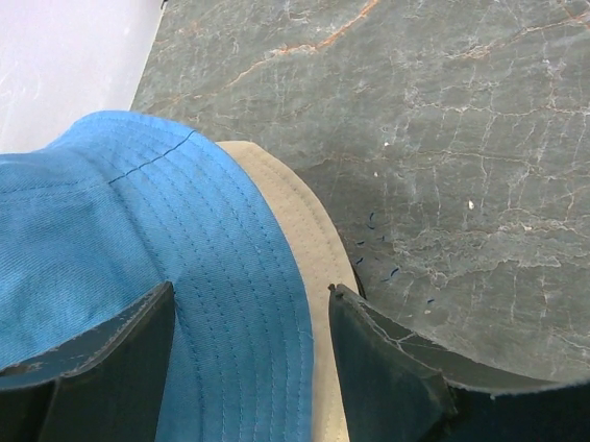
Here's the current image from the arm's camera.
Prompt: Taking error as where the robot ended minus where it should be, in image x increasing rightward: if it should be at the blue hat at pixel (44,240) but ended at the beige brim at pixel (313,239), is the error negative or positive?
Response: positive

Prompt: In image terms, which way, right or left, should the gripper shift to go from the blue hat at pixel (44,240) over to the beige brim at pixel (313,239)?
Response: right

